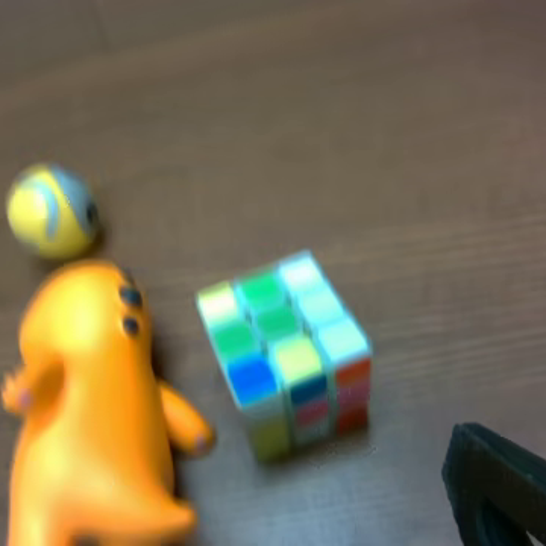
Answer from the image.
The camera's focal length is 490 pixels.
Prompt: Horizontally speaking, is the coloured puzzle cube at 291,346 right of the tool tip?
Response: yes

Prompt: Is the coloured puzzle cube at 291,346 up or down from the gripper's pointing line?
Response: down

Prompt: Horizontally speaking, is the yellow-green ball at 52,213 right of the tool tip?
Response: no

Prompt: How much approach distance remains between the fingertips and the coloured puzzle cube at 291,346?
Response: roughly 92 mm

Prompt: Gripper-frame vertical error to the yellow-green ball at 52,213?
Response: down 22 mm

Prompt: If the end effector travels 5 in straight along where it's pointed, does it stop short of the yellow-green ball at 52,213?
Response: yes

